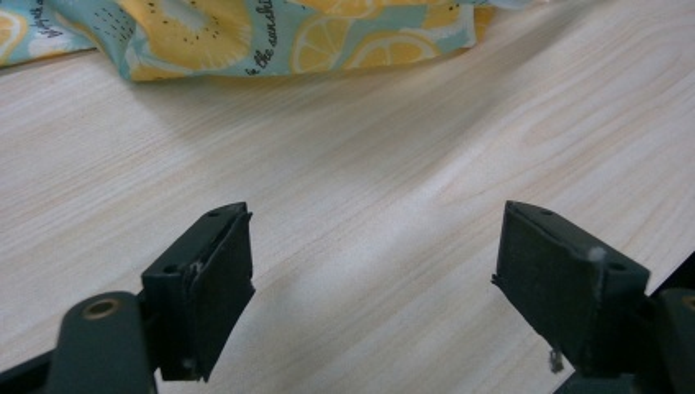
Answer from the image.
Operator: Checking: how far is the crumpled lemon-print bag located at (x=246, y=32) from my camera right now? Answer in centimetres. Round it. Say it as you would aloud.
Robot: fourteen centimetres
